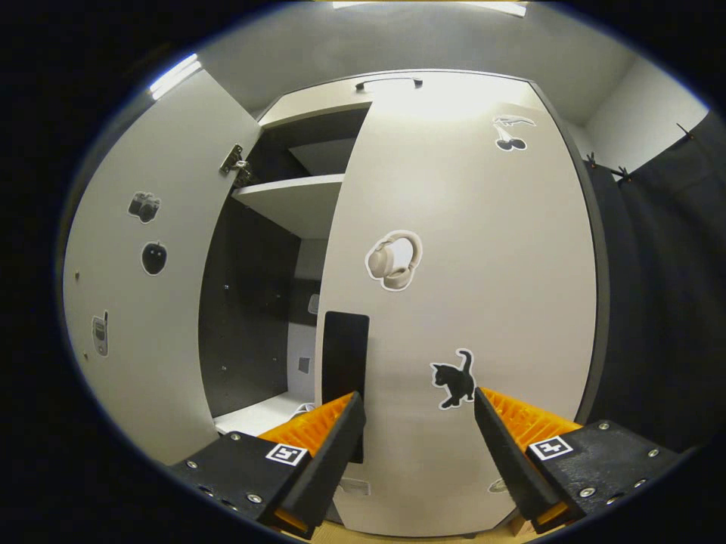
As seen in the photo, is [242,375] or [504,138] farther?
[242,375]

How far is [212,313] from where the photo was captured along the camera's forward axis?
13.73 inches

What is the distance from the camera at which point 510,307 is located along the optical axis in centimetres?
17.1

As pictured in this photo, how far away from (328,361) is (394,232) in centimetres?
13.6

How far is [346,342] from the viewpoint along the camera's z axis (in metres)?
0.165

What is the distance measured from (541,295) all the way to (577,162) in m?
0.205

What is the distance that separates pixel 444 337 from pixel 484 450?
139 millimetres

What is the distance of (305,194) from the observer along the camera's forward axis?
347 mm

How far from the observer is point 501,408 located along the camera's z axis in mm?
99

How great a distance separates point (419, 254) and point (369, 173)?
11.8cm

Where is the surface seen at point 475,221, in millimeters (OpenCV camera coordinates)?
(99, -53, 196)

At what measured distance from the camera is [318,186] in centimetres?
31.7

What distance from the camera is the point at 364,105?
303mm

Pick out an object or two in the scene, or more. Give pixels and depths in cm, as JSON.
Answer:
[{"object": "dark handle", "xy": [345, 355], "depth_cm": 16.3}]

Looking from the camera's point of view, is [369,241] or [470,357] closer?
[470,357]

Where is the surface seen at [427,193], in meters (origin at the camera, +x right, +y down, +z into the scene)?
(0.059, -0.087, 0.216)

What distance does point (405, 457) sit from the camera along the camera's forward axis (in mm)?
162
